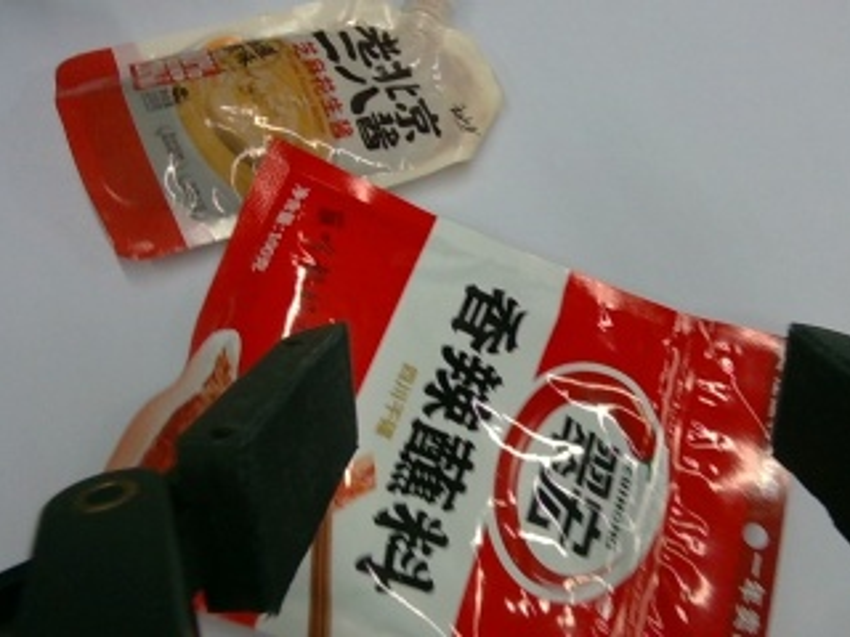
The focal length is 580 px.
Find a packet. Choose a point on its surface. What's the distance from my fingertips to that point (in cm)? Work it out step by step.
Where the fingertips would meet: at (559, 351), depth ≈ 11.2 cm
Packet: at (349, 78), depth ≈ 23.0 cm
Forward = object depth − fingertip depth = 23.0 − 11.2 = 11.8 cm
Right of the fingertips ≈ -7.5 cm
Down from the fingertips ≈ -10.2 cm
Straight-line distance = √(forward² + right² + down²) = √(11.8² + (-7.5)² + (-10.2)²) = 17.3 cm
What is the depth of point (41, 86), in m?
0.216
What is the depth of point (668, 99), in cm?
28.2
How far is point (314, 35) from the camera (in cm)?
23.5
